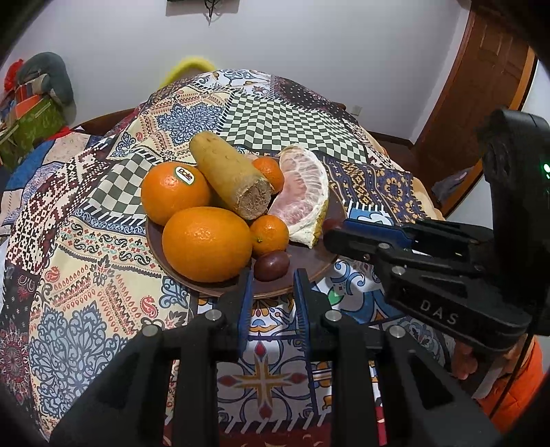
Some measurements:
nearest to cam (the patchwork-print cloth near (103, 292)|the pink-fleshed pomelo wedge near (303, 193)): the patchwork-print cloth
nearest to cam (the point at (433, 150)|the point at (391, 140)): the point at (433, 150)
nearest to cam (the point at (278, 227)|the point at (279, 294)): the point at (279, 294)
